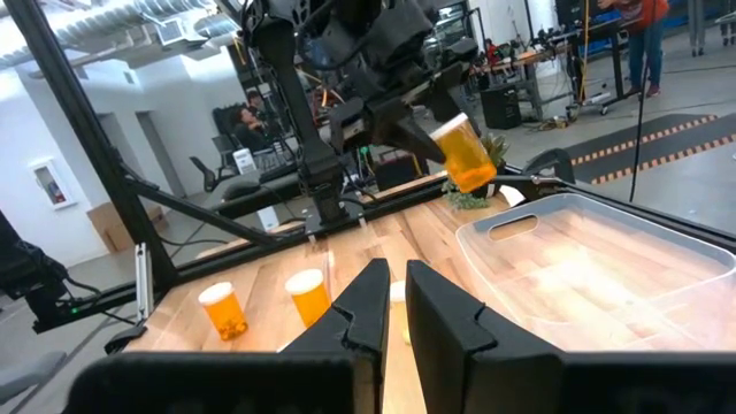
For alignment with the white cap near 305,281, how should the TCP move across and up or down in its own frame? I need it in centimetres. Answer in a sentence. The sideways and vertical offset from the gripper's axis to the white cap near 305,281 is 8.3 cm to the left and 17.5 cm down.
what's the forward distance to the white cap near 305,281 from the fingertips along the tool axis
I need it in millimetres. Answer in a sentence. The approach-axis offset between the TCP and the white cap near 305,281 is 279 mm.
